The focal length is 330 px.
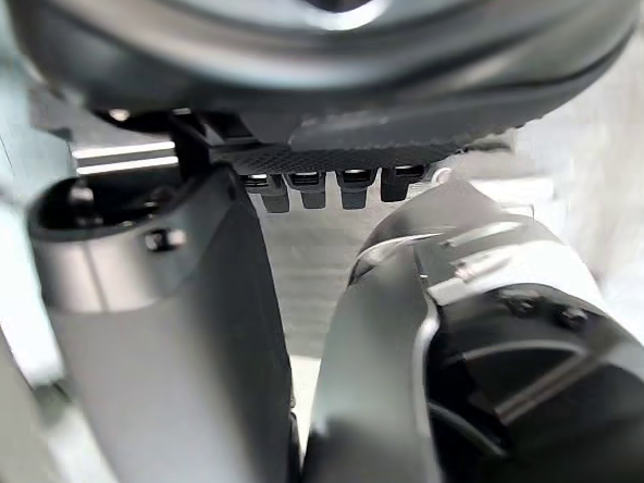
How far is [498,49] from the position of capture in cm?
4.4

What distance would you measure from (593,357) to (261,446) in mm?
75

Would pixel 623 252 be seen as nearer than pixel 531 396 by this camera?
No

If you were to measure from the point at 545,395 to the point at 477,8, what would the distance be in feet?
0.245

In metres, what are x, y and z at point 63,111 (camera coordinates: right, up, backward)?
(-0.040, 0.020, -0.052)

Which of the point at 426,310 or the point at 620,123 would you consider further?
the point at 620,123

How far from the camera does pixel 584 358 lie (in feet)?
0.233

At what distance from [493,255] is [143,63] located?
10.9 cm

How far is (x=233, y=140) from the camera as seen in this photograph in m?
0.073

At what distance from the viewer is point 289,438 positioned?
74mm

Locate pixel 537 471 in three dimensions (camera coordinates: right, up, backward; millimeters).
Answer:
(43, -46, -62)

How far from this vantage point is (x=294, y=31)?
43mm

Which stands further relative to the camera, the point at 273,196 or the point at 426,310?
the point at 273,196

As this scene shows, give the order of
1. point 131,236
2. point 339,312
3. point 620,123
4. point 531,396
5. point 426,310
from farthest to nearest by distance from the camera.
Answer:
point 620,123, point 339,312, point 426,310, point 531,396, point 131,236

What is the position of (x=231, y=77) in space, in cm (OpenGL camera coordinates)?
(-1.3, 2.3, -4.7)

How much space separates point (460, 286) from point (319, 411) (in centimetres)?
5.7

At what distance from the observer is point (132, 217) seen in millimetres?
53

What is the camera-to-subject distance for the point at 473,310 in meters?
0.091

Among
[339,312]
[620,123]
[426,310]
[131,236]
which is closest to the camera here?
[131,236]

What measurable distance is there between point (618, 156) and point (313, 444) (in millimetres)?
764

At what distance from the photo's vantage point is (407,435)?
0.227 ft

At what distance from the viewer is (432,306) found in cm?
9.1

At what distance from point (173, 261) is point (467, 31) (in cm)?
5.1
